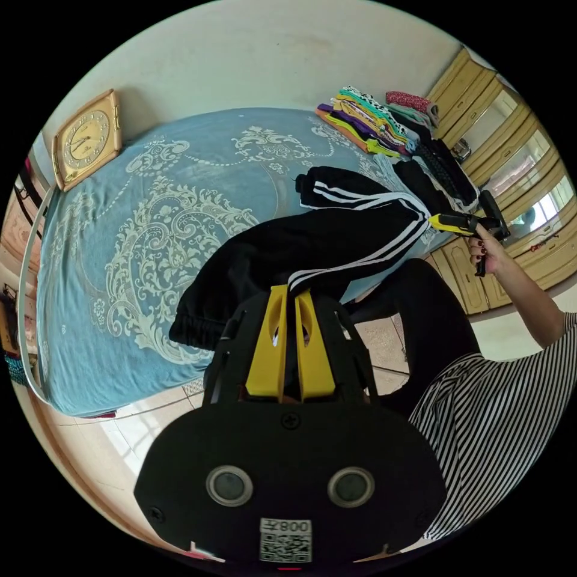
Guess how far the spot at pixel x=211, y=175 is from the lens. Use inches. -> Roughly 14.3 in.
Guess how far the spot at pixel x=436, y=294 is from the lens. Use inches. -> Roughly 13.8 in.
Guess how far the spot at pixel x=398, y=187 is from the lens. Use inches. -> Roughly 21.0 in.
